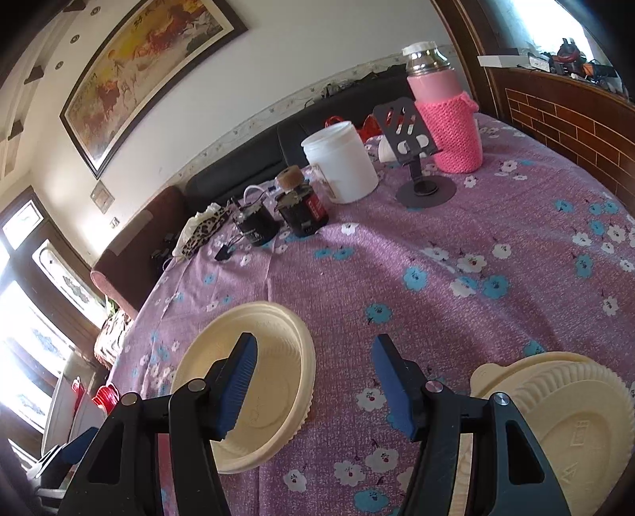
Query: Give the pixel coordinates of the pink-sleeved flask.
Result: [447, 119]
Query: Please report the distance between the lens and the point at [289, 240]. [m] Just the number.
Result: 0.360
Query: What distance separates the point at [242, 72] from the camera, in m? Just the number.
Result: 1.131
